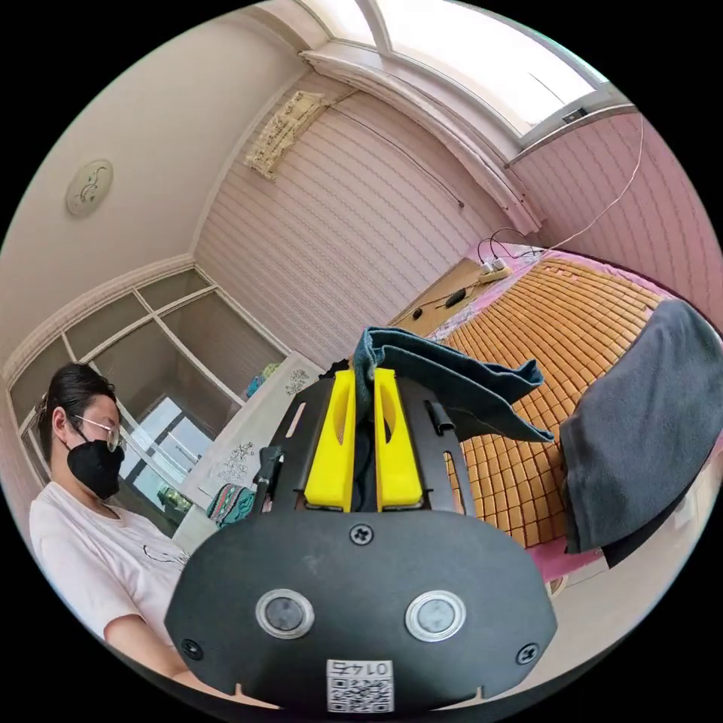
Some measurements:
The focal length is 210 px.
| Euclidean distance the spot at [417, 186] to the spot at [393, 466] (m) | 2.1 |
| which farther the spot at [417, 186] or the spot at [237, 293] | spot at [237, 293] |
| depth of the spot at [510, 296] (m) | 0.7 |
| depth reading for the spot at [326, 270] (m) | 1.9 |
| nearer the camera, the spot at [277, 354] or the spot at [393, 466] | spot at [393, 466] |
| the spot at [416, 193] range from camera (m) | 1.4 |
| distance from the spot at [237, 293] to the spot at [416, 193] (m) | 2.1 |
